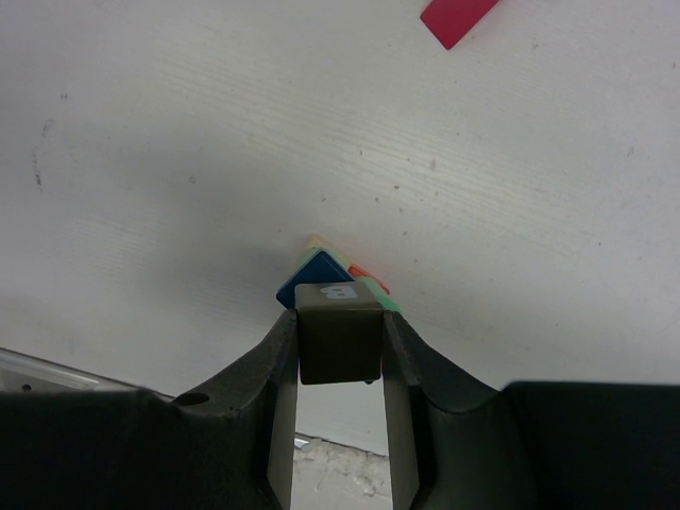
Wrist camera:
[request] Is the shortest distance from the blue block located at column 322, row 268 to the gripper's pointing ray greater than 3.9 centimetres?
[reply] no
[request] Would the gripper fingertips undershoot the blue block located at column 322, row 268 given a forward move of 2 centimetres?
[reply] yes
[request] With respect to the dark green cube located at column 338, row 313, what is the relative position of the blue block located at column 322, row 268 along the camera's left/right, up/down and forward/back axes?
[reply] 0.8 centimetres to the left, 1.5 centimetres up, 4.0 centimetres forward
